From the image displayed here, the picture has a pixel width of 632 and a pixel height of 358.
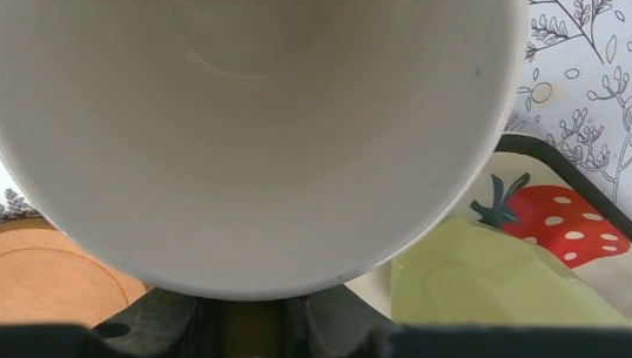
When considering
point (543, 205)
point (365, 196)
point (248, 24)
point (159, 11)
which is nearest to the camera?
point (365, 196)

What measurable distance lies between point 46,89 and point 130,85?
3.2 cm

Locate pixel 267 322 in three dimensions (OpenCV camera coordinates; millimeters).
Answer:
(-11, 30, 108)

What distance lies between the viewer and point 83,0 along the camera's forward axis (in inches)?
3.68

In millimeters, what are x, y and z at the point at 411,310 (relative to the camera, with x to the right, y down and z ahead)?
(38, 54, 215)

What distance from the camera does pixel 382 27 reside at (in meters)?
0.119

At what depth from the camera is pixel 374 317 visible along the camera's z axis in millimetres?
80

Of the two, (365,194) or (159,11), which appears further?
(159,11)

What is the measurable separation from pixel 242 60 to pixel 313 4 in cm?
2.8

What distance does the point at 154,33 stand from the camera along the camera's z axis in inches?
5.25

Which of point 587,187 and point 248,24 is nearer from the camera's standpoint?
point 248,24

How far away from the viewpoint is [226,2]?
154mm

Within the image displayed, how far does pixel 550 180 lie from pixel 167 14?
171mm

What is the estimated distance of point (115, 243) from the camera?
0.082m

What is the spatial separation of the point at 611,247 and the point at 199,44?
220mm

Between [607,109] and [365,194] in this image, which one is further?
[607,109]

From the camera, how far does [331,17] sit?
0.493 ft

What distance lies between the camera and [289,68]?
16.2 cm

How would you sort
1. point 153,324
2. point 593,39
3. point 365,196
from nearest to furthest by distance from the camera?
1. point 153,324
2. point 365,196
3. point 593,39

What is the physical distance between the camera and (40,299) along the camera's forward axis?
20.8 cm

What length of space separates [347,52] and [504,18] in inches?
2.37

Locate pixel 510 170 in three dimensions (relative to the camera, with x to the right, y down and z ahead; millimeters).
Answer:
(81, -4, 226)
